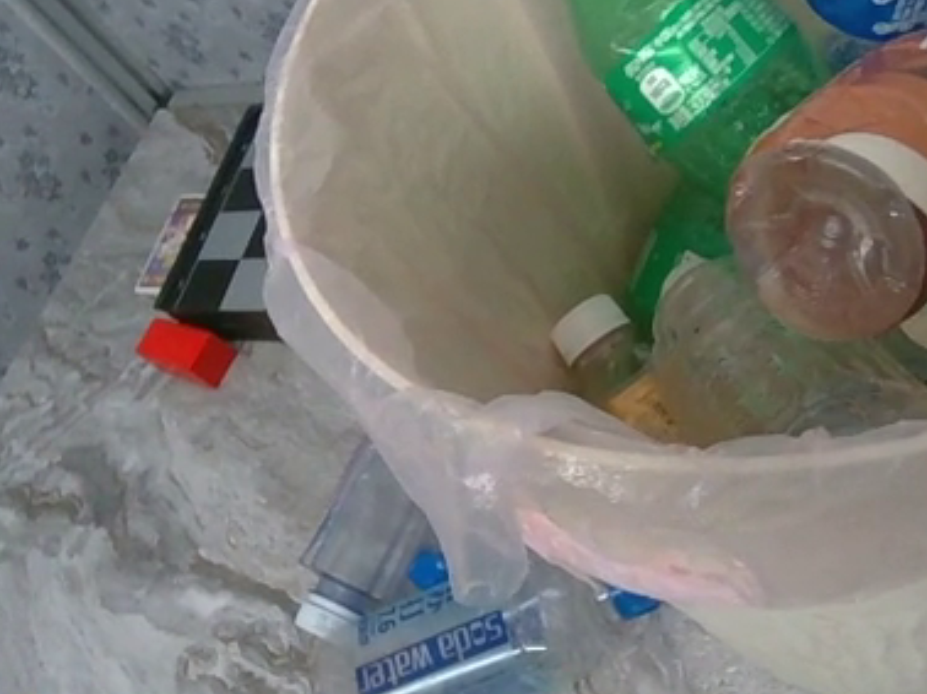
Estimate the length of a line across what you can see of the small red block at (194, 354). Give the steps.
True size ≈ 6.2 cm
Edge pixels: (146, 333), (227, 368)
Size in pixels = √((227 − 146)² + (368 − 333)²) = 88 px
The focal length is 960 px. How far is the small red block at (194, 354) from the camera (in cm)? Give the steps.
Distance = focal length × true size / size in pixels = 960 × 6.2 / 88 = 67.6 cm
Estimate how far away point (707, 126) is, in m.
0.301
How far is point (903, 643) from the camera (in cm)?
27.0
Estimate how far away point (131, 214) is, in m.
0.795
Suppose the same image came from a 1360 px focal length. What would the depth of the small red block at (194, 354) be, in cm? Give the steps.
Distance = focal length × true size / size in pixels = 1360 × 6.2 / 88 = 95.8 cm
